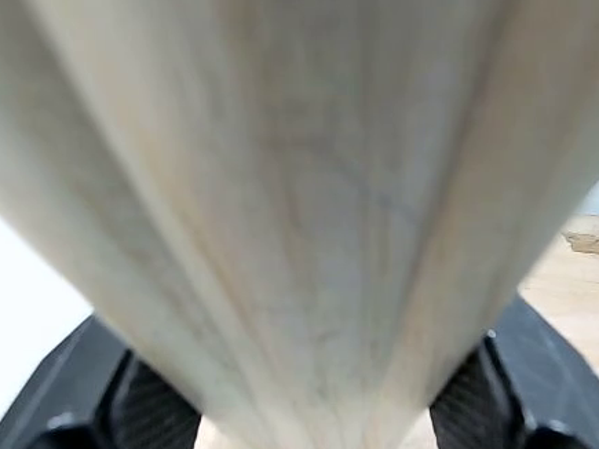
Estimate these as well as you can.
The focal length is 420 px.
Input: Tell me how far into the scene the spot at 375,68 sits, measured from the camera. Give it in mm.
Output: around 34 mm
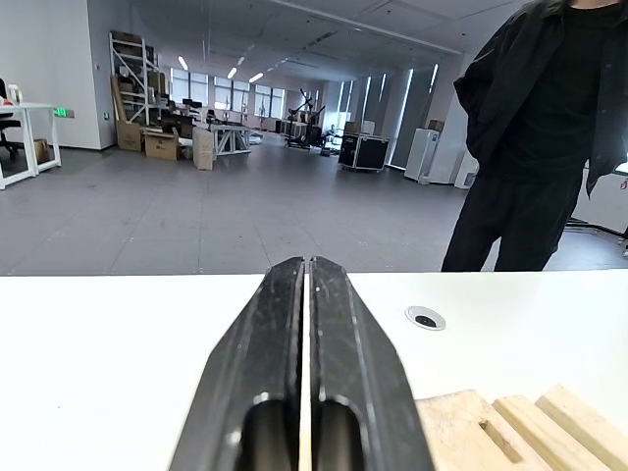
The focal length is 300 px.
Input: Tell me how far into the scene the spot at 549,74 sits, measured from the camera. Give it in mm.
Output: around 921 mm
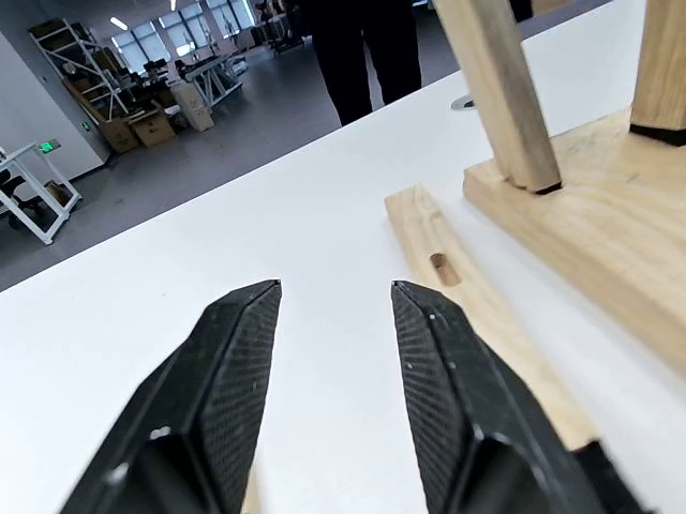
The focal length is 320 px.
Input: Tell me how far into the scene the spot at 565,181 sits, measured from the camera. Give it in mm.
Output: around 206 mm
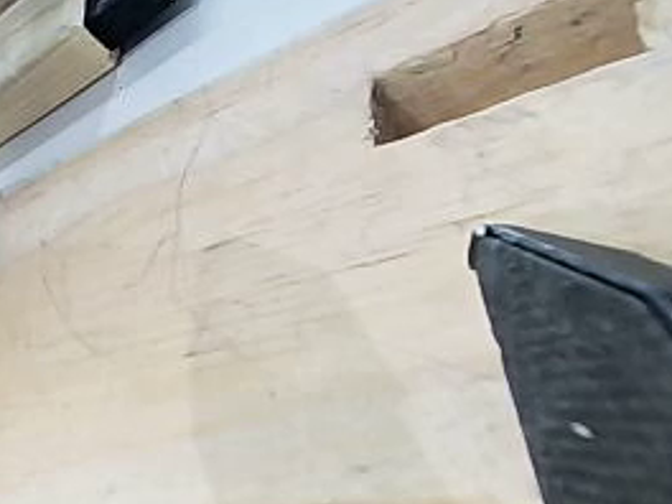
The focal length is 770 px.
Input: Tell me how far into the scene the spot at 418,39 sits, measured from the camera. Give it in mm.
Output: around 138 mm
